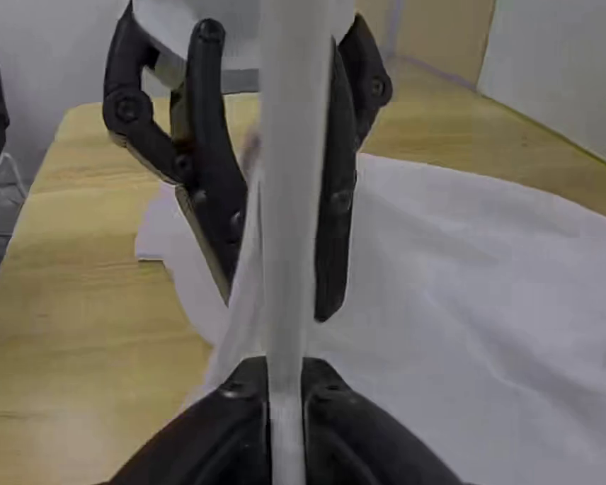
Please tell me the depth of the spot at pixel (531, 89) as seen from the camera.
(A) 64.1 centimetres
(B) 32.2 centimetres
A
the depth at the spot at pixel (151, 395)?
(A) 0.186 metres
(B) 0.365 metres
A
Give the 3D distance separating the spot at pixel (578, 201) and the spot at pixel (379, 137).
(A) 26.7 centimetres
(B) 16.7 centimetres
A
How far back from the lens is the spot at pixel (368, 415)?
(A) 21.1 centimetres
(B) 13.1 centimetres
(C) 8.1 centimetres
C
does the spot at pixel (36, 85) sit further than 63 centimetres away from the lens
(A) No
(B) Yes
B
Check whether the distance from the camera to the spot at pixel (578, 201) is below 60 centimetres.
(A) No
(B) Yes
B
